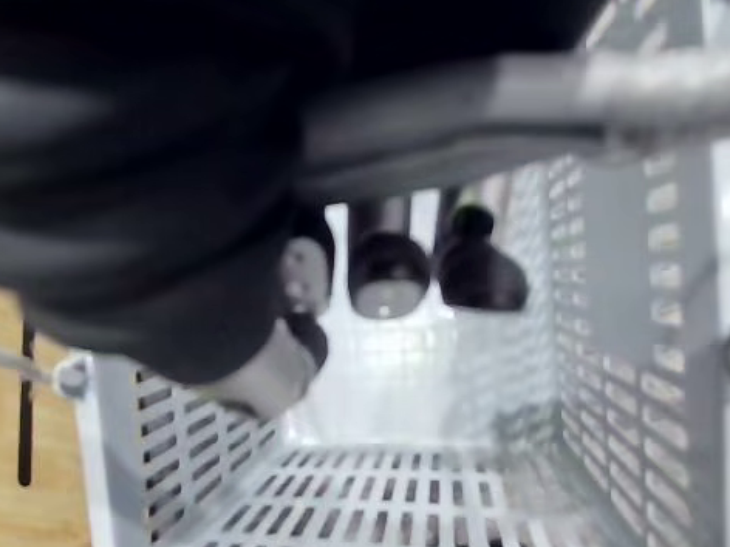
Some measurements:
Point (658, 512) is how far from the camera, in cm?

20.8

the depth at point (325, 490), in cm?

31.1

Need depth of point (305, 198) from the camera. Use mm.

77

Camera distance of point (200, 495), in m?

0.278

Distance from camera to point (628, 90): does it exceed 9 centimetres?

Nope.

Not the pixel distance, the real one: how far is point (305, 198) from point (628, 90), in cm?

4.6

